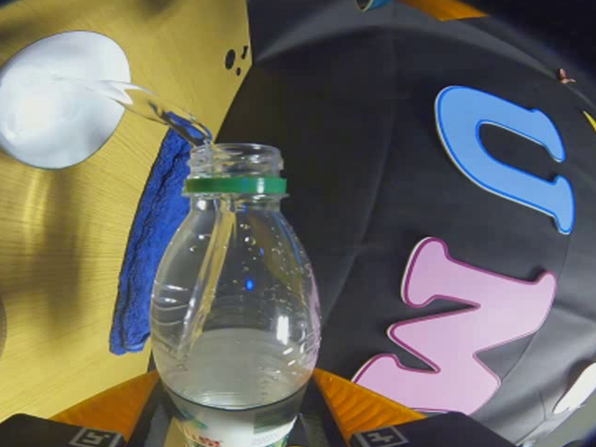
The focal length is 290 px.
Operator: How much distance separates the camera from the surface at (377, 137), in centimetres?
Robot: About 45.9 cm.
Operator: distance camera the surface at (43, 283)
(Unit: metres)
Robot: About 0.132 m.
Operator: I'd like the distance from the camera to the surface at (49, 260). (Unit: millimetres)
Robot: About 140 mm.
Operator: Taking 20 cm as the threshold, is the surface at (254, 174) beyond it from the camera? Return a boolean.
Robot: False
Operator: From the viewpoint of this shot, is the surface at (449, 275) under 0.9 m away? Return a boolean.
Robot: True
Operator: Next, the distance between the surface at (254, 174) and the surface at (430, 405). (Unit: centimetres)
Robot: About 53.5 cm.
